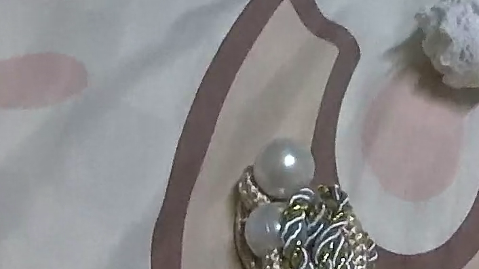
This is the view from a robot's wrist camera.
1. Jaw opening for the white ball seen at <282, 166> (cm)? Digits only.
1.9
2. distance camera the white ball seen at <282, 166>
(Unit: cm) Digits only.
15.0
